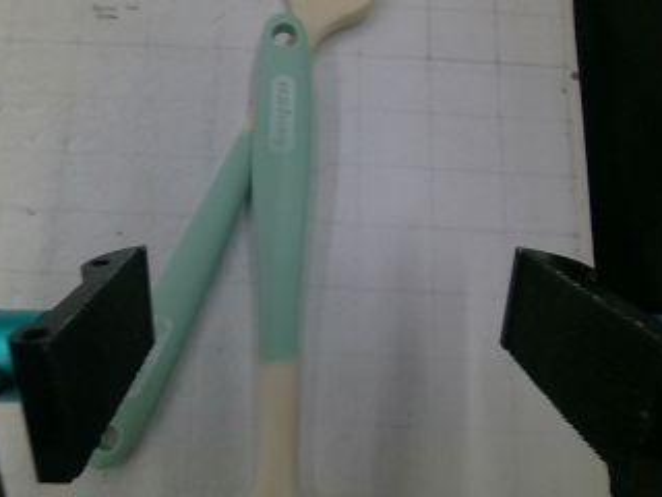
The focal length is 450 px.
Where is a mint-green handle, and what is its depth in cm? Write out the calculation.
Pixel: (282, 150)
Endpoints: (253, 188), (309, 188)
Size in pixels = 309 - 253 = 56 px
Actual size ~ 1.7 cm
Depth = focal length * actual size / size in pixels = 450 * 1.7 / 56 = 13.7 cm
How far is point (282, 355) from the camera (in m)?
0.131
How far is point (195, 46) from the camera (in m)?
0.152
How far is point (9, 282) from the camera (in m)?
0.138
